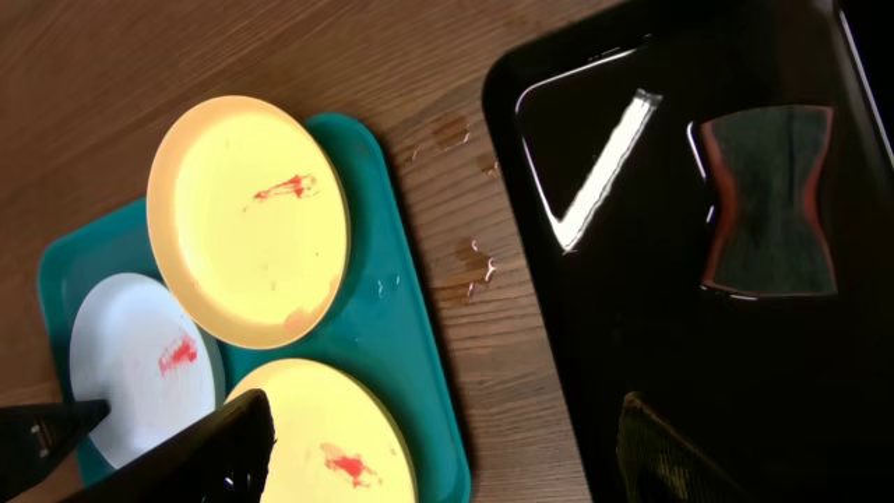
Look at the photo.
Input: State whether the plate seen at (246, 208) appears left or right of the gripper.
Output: Left.
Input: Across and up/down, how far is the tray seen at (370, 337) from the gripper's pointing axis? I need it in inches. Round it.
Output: Left 2 in and down 5 in.
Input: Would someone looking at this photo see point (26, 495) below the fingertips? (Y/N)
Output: Y.
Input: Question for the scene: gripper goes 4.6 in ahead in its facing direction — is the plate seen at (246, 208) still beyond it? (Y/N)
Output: Y.
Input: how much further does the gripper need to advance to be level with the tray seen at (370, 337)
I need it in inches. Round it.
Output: 8 in.
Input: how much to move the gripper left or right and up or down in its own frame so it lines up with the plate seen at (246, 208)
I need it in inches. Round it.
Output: Left 6 in and down 2 in.
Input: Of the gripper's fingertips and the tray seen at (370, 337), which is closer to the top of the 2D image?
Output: The tray seen at (370, 337).
